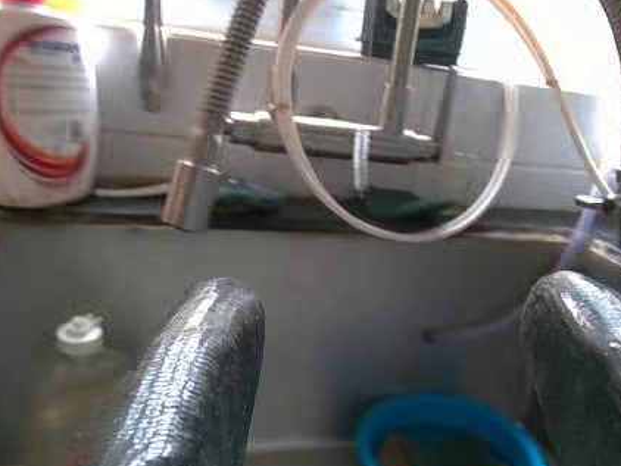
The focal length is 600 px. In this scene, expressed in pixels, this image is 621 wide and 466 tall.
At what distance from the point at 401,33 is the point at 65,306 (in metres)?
0.336

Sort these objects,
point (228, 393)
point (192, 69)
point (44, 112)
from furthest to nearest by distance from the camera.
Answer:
point (192, 69), point (44, 112), point (228, 393)

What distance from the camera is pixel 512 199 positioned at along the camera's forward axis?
581 millimetres

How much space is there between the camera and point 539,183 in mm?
578

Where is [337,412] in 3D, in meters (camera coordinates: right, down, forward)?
(0.026, 0.171, 0.546)

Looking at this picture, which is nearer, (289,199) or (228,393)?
(228,393)

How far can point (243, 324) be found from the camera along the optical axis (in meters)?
0.088

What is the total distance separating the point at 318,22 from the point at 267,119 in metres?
0.112

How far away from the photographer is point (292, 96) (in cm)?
45.1

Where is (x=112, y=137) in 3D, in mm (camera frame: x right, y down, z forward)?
(-157, -76, 486)

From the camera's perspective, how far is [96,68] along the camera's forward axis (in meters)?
0.468

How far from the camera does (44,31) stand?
0.405 m

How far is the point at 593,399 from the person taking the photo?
0.072 meters

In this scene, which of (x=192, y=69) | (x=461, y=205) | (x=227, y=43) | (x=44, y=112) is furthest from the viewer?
(x=461, y=205)

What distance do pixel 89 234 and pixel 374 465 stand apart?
0.288m

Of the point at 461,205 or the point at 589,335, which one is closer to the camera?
the point at 589,335

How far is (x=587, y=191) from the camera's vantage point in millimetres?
592

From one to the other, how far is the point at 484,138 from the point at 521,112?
0.167ft

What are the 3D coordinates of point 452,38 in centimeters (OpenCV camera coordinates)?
(12.8, -17.3, 52.8)

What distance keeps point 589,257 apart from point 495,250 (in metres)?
0.087

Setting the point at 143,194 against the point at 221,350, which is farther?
the point at 143,194

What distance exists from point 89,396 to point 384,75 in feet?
1.135

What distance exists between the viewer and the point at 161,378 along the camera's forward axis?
0.223ft
